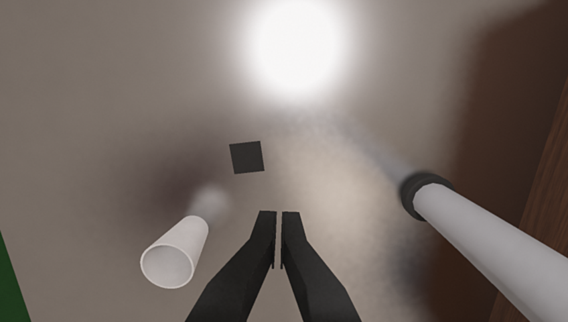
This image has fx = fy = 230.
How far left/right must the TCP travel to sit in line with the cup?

left 7.8 in

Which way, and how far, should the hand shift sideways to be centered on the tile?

left 2.5 in

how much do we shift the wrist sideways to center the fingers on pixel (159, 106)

left 8.4 in

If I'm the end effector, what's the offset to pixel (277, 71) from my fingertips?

left 0.3 in, up 4.4 in, forward 11.2 in

